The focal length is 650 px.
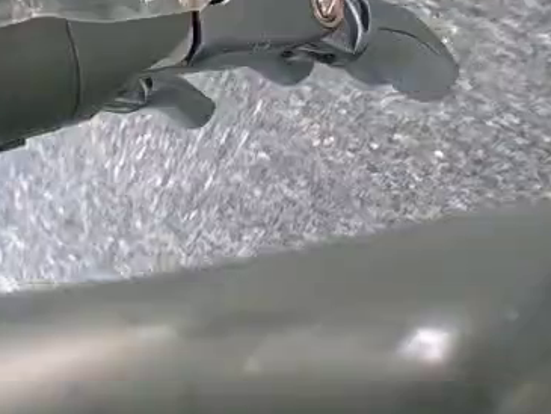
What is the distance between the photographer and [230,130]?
2.227ft

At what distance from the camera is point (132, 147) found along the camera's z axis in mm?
739

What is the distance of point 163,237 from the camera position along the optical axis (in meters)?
0.71

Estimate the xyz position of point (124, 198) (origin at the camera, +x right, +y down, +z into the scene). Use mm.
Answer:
(-170, -9, 741)

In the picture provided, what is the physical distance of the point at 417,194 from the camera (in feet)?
1.91

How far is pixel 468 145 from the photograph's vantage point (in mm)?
561

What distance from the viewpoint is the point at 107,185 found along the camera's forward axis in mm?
753

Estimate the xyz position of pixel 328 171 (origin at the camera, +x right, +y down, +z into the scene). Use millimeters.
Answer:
(51, -33, 622)

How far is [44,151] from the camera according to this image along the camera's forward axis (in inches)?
31.68

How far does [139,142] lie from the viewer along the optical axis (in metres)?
0.73

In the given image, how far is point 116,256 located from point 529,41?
0.48 m

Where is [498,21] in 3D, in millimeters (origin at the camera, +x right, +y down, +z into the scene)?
(192, -158, 555)

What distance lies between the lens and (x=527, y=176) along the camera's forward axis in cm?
53.6

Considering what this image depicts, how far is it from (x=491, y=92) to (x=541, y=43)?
0.06m
